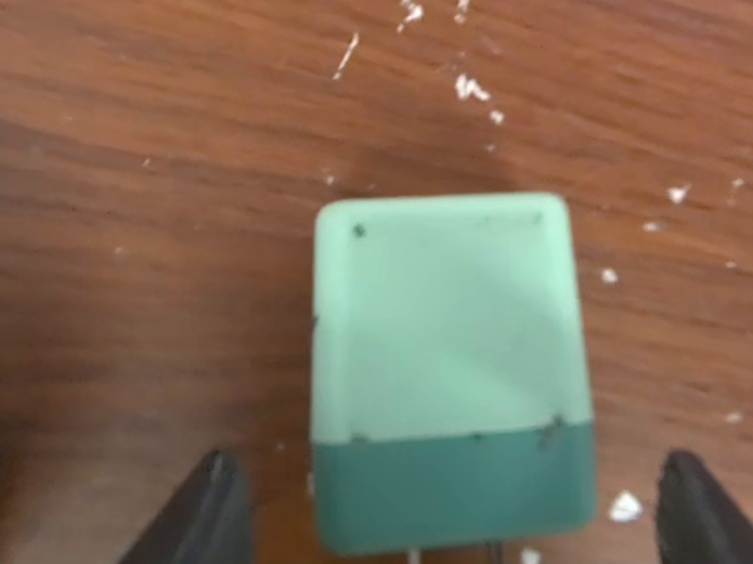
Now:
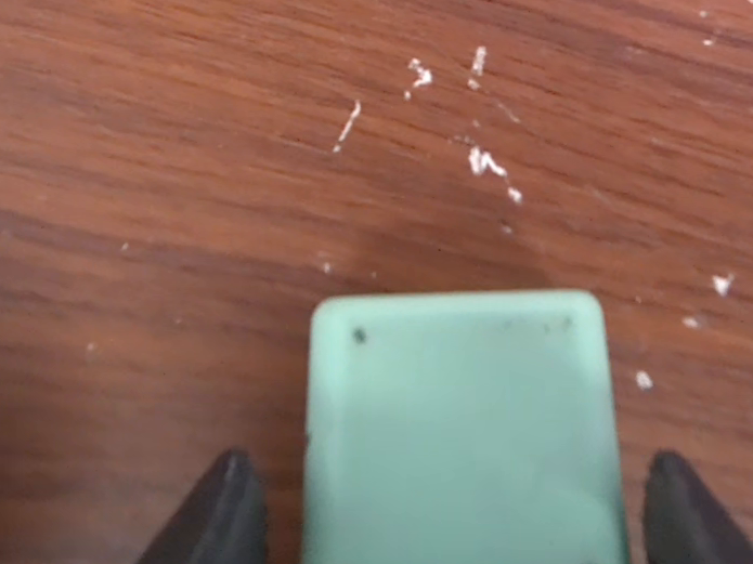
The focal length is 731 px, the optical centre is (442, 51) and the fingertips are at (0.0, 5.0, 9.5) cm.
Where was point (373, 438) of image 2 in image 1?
[372, 316]
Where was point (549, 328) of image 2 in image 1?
[522, 222]
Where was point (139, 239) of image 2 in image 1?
[159, 156]
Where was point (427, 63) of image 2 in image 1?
out of view
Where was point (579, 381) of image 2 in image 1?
[547, 266]
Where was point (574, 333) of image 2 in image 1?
[543, 226]
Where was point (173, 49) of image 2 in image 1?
out of view
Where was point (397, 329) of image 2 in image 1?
[391, 225]
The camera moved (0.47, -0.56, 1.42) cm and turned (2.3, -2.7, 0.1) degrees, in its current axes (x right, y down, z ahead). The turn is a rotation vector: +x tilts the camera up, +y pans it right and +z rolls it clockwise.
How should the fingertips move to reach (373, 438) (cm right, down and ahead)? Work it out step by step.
Match in image 1: (372, 316)
Lens distortion: small
Without the rotation = (372, 316) rotated by (-2.3, 2.7, -0.1) degrees = (406, 349)
Parallax in y = 349 − 438 = -89 px
Pixels from centre = 349 − 51 = 298 px
Depth = (focal length × move down − pixels from centre × move ahead) / parallax = (731 × (-0.56) − 298 × 1.42) / (-89) = (-409.36 − 423.16) / (-89) = -832.52 / (-89) = 9.4 cm
Right of the camera ≈ -0.9 cm
Down from the camera ≈ 4.6 cm
Offset = (right, down, depth) − fingertips = (-0.9, 4.6, 9.4) − (0.0, 5.0, 9.5) = (-0.9, -0.4, -0.1) cm
Between the fingers? yes
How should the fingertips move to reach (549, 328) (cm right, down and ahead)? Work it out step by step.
Match in image 1: (522, 222)
Lens distortion: small, but non-square pixels can throw off triangulation
Depth by eye ≈ 9.3 cm
Right of the camera ≈ 1.4 cm
Down from the camera ≈ 3.3 cm
Offset = (right, down, depth) − fingertips = (1.4, 3.3, 9.3) − (0.0, 5.0, 9.5) = (1.4, -1.7, -0.2) cm
Between the fingers? maybe
